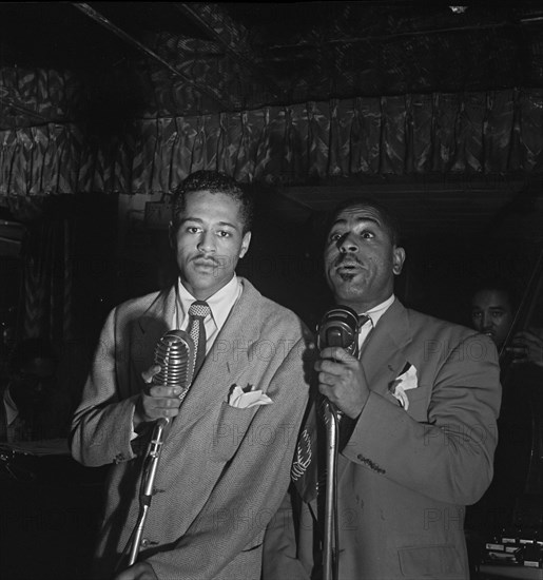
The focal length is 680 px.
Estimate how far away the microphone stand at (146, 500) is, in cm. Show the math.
Edges: (161, 420), (128, 566)
True size ≈ 29.9 cm
Size in pixels = √((161 − 128)² + (566 − 420)²) = 150 px
Depth = focal length × true size ÷ size in pixels = 680 × 29.9 ÷ 150 = 135.5 cm
